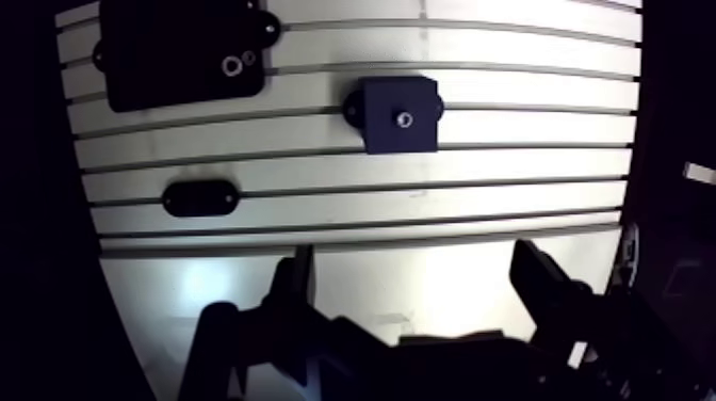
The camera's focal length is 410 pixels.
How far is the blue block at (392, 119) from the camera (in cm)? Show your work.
True size ≈ 7.9 cm
Opposite edges: (392, 76), (392, 153)
Size in pixels = 153 - 76 = 77 px
Distance from the camera = focal length * true size / size in pixels = 410 * 7.9 / 77 = 42.1 cm
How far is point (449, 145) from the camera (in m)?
0.494
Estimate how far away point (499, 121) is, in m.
0.477
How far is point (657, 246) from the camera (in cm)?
171.5
